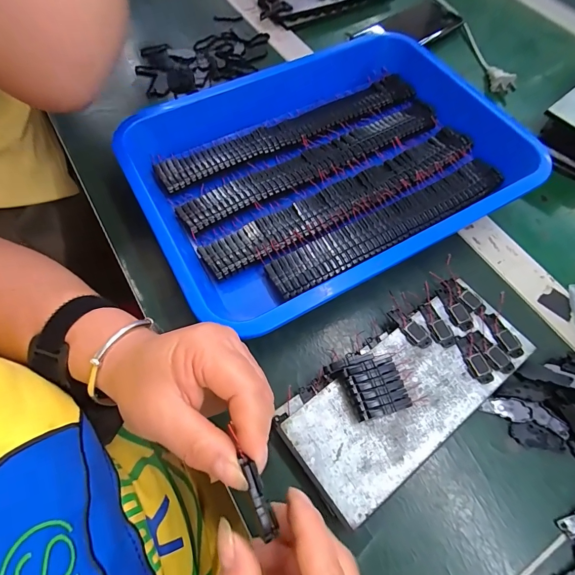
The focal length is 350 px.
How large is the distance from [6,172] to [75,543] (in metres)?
0.412

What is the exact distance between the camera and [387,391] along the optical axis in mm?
253

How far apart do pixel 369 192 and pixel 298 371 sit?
18.6cm

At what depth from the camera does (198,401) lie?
187 millimetres

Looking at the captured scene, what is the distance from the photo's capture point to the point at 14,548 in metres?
0.163

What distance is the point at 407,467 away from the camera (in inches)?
9.56

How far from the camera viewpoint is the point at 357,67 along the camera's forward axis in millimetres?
423

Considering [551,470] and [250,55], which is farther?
[250,55]

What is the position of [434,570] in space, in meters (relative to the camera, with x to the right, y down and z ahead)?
(0.096, 0.185, 0.231)

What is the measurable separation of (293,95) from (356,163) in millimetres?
124

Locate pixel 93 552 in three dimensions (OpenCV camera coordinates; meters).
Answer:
(-0.101, 0.138, 0.185)

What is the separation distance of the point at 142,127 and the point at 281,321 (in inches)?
9.81

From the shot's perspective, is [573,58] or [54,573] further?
[573,58]

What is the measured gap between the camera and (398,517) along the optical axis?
24.5 cm

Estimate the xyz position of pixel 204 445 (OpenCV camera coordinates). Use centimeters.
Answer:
(-4.0, 7.6, 17.0)

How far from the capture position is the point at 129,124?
345 millimetres

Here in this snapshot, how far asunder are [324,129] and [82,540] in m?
0.394

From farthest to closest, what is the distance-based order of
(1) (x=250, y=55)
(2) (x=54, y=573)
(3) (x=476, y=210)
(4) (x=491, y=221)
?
(1) (x=250, y=55), (4) (x=491, y=221), (3) (x=476, y=210), (2) (x=54, y=573)

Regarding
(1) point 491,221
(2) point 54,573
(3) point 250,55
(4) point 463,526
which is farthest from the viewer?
(3) point 250,55

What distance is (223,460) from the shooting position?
16.9cm

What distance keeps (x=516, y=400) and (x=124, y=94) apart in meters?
0.525

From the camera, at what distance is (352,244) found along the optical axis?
0.321 m

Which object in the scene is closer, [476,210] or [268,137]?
[476,210]
